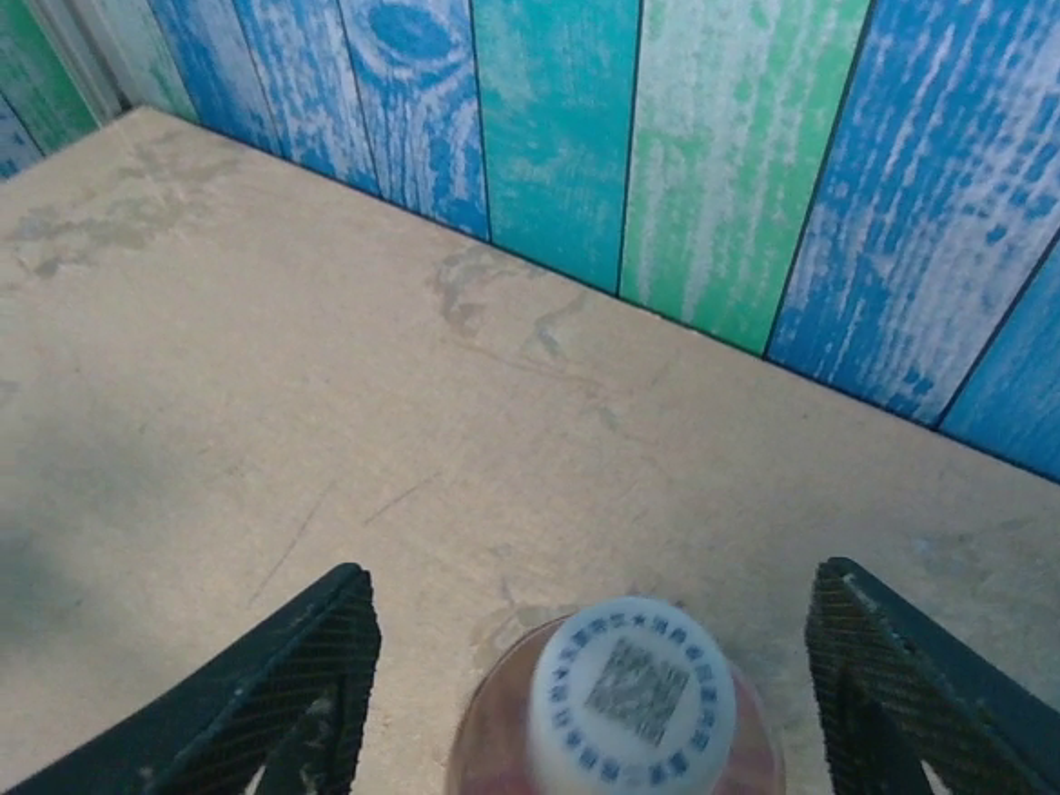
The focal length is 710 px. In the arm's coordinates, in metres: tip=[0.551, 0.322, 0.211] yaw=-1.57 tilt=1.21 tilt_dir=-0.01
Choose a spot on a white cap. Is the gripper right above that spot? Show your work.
White cap: at (627, 696)
Where the gripper would land: (591, 642)
Error right in the image ≈ 0.005 m
Error up in the image ≈ -0.008 m
Image right, in the arm's axes = (cos(yaw), sin(yaw)) = (cos(-1.57), sin(-1.57)) = (0.001, -1.000)
Image up, in the arm's axes = (-sin(yaw), cos(yaw)) = (1.000, 0.001)
Move = error right · image right + error up · image up = 0.005 · (0.001, -1.000) + (-0.008) · (1.000, 0.001) = (-0.008, -0.005) m
Goal = tip + move = (0.551, 0.322) + (-0.008, -0.005) = (0.543, 0.317) m
Distance to move = √((-0.008)² + (-0.005)²) = 0.009 m
Lined up (within 0.02 m)? 0.009 < 0.02, so yes
